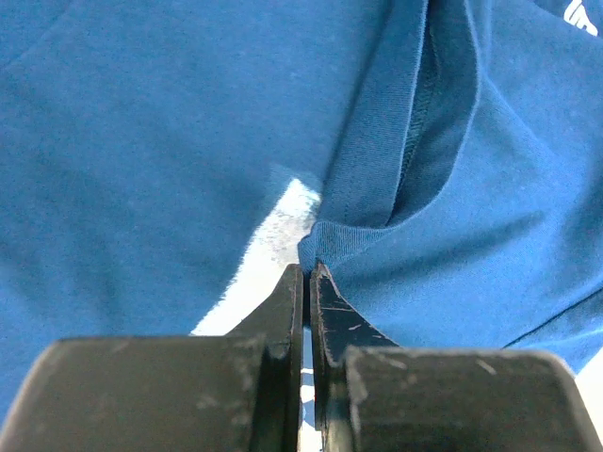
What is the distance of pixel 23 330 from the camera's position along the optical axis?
14.2cm

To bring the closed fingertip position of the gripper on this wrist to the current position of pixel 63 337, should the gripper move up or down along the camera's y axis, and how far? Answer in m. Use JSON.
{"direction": "down", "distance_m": 0.026}

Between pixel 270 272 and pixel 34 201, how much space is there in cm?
9.3

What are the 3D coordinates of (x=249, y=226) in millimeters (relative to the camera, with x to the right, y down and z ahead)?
(-24, 0, 153)

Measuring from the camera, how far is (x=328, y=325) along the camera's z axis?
0.279 feet

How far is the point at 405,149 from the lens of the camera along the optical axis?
0.507ft

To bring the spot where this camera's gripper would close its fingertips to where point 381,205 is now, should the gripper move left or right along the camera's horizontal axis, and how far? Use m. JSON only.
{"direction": "right", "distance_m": 0.029}

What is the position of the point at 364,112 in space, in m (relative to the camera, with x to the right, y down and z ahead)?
(0.023, -0.046, 0.148)

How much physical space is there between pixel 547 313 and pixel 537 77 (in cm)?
12.5

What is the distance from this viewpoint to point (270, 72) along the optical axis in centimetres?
14.0

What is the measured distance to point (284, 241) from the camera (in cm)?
15.8

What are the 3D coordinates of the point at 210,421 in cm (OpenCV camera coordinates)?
(-0.8, 1.6, 3.0)

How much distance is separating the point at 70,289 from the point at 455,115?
0.555 feet

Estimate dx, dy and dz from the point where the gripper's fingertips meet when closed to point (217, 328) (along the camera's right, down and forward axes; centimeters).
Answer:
(-4.0, 2.5, 1.1)

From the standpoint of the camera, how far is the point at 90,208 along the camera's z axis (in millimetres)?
137

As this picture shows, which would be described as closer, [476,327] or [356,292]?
[356,292]

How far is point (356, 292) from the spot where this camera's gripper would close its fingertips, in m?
0.028

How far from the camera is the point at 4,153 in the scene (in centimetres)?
12.7

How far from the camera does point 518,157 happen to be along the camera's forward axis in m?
0.171

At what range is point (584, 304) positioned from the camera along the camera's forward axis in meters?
0.206

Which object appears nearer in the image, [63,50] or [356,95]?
[63,50]

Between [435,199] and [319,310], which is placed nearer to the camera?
[319,310]

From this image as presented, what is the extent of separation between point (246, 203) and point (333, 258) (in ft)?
0.138

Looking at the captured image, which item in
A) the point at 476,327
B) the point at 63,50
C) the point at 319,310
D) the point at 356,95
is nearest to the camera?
the point at 319,310

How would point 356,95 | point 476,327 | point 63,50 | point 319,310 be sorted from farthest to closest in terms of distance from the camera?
point 476,327, point 356,95, point 63,50, point 319,310

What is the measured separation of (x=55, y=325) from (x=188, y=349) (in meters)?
0.145

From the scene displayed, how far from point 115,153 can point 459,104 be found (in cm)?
13.5
